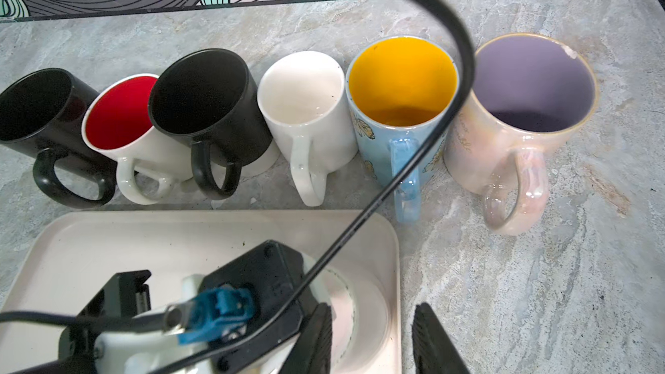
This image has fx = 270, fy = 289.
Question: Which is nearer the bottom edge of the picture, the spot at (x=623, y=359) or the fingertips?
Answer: the spot at (x=623, y=359)

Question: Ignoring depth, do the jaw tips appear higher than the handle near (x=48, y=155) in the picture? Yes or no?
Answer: no

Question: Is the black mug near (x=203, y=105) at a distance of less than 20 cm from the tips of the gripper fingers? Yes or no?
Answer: no

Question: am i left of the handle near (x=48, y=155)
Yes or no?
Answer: no

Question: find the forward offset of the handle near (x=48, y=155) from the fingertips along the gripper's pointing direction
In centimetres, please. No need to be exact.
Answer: 16 cm

